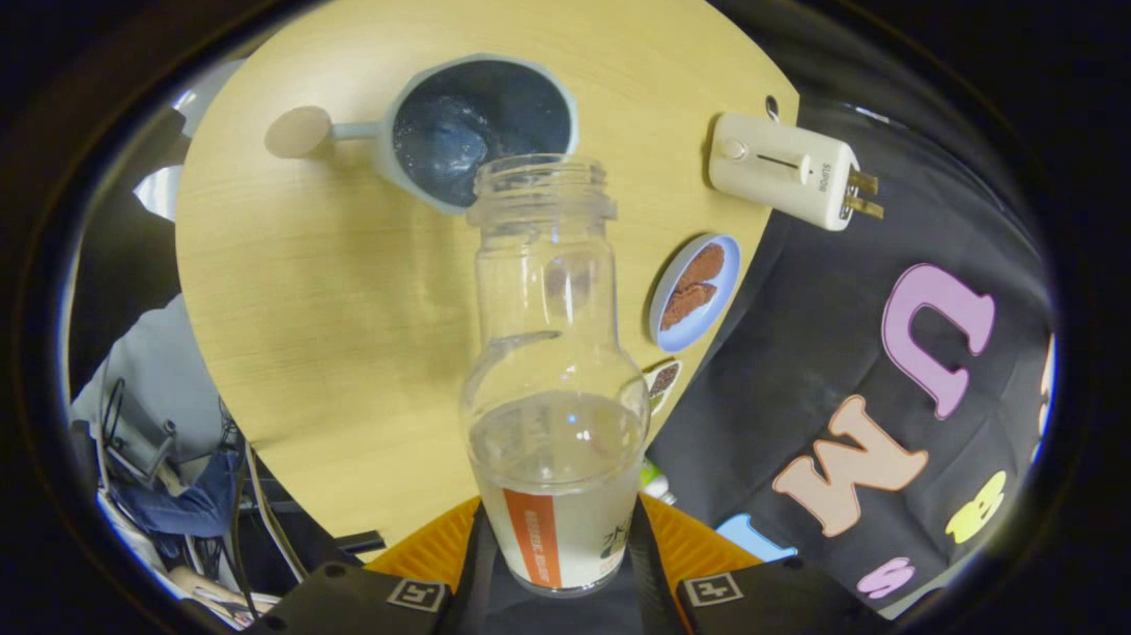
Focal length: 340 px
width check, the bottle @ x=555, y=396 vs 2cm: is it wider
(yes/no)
Yes
